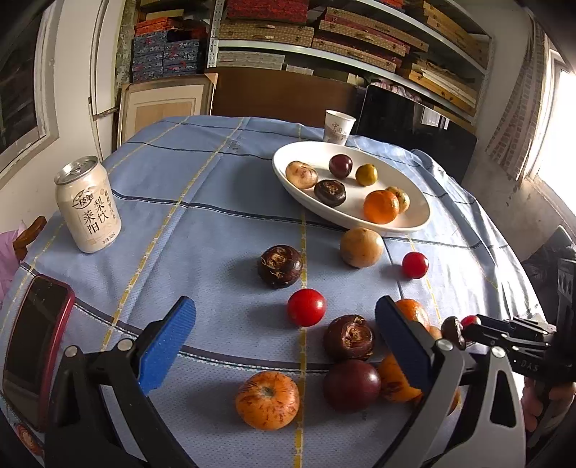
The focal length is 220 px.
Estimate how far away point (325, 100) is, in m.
1.110
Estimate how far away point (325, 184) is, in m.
0.280
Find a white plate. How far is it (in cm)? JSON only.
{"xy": [315, 153], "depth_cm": 38.7}
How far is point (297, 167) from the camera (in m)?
0.280
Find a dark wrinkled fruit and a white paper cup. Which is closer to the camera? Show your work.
Dark wrinkled fruit: pixel (280, 262), depth ≈ 18.9 cm
White paper cup: pixel (338, 124), depth ≈ 44.1 cm
Depths: 18.9 < 44.1
Answer: dark wrinkled fruit
